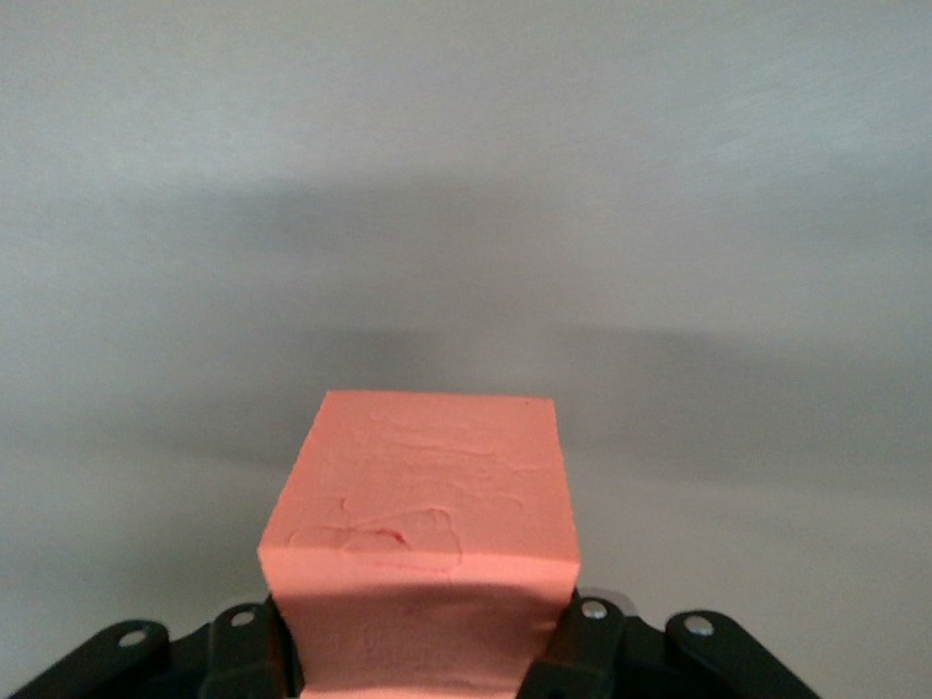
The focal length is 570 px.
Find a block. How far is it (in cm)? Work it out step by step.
Position in the image: (418, 549)
Edge pixels: (259, 545), (577, 545)
Span in pixels = 577 − 259 = 318 px
Physical span ≈ 6.4 cm
Depth = focal length × physical span ÷ span in pixels = 570 × 6.4 ÷ 318 = 11.5 cm
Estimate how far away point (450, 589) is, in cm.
11.6
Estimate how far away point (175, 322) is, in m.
0.279
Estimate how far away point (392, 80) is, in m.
0.232
